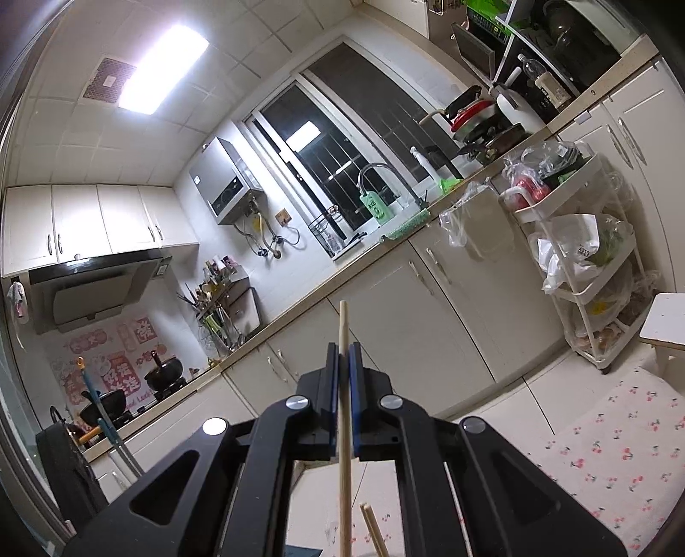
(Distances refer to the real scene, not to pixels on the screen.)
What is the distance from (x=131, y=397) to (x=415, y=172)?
86.26 inches

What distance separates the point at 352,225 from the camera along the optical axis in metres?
1.597

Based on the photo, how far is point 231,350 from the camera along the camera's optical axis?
1.561 meters

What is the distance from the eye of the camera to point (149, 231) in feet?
4.650

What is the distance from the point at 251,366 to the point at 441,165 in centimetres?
143.9

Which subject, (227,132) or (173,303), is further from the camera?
(173,303)

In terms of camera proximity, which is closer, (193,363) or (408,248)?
(408,248)

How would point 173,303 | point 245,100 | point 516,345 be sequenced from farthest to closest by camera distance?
point 173,303 → point 245,100 → point 516,345

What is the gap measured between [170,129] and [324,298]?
1635 mm

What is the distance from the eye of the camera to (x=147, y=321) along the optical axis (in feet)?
4.842

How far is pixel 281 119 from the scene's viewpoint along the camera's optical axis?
162.1 cm

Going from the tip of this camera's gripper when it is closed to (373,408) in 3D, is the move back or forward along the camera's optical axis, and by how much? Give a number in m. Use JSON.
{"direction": "back", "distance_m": 0.052}

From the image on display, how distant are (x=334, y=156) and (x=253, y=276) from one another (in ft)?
3.174

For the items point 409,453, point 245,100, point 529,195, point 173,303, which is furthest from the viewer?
point 173,303

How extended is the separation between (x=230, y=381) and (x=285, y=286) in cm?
69.1

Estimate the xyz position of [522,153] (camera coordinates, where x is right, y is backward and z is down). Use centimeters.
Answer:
(54.9, -60.0, -41.6)

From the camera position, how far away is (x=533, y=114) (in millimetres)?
712

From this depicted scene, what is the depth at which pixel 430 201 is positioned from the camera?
1.160 meters

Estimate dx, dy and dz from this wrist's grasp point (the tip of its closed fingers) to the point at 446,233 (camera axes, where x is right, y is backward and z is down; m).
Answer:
(0.337, -0.691, -0.215)

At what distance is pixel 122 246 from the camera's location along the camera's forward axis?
116.2cm

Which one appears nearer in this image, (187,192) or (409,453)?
(409,453)

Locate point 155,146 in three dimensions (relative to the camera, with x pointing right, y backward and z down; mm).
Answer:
(-1345, -1307, -1002)

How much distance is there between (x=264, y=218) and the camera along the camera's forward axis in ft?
5.281

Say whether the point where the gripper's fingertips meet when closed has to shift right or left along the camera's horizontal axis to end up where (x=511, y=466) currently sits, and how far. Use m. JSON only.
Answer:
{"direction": "right", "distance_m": 0.042}

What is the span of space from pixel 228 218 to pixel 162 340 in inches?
38.98

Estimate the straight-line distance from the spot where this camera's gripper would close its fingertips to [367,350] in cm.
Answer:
90.4

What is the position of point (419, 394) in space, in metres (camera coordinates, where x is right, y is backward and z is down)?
(0.307, -0.986, 0.439)
